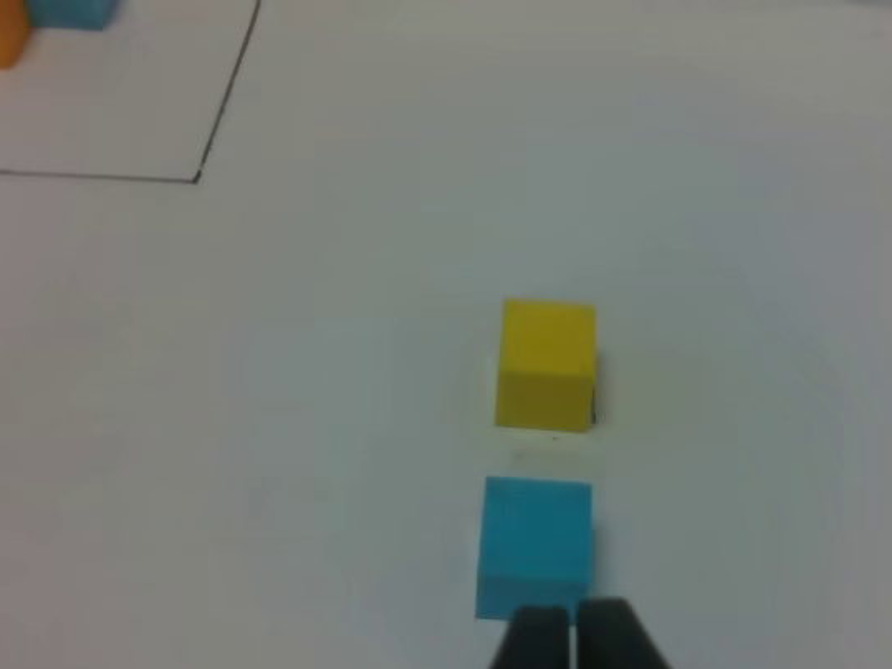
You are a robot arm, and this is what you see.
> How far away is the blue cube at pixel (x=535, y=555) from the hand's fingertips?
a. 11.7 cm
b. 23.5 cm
b.
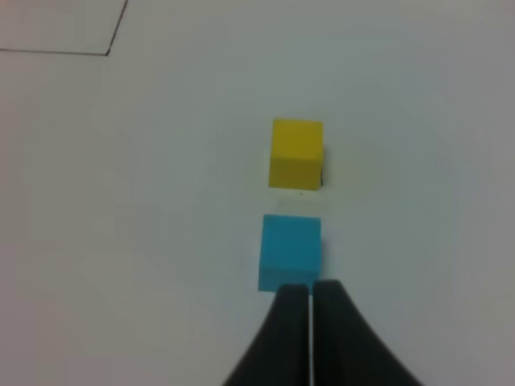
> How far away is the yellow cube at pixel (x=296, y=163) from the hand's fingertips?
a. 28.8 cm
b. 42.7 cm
a.
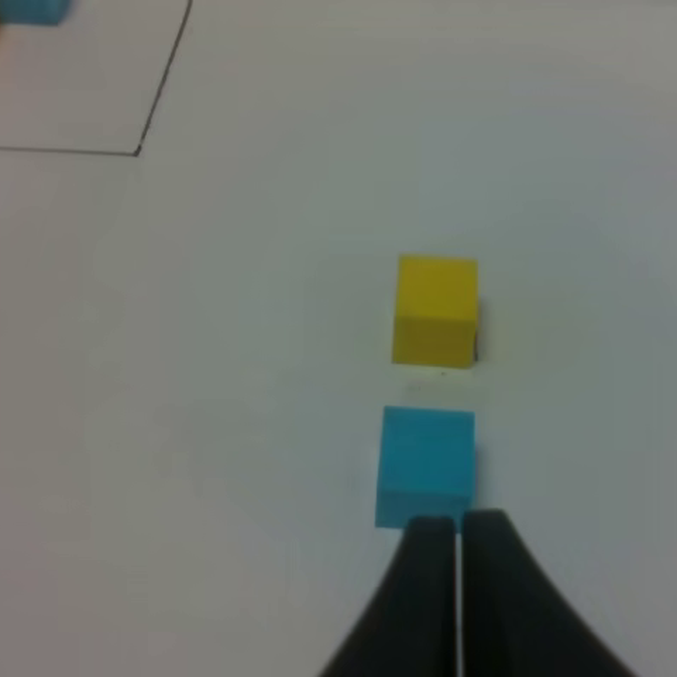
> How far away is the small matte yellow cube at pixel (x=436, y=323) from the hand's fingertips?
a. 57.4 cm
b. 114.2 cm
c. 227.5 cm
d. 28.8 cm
d.
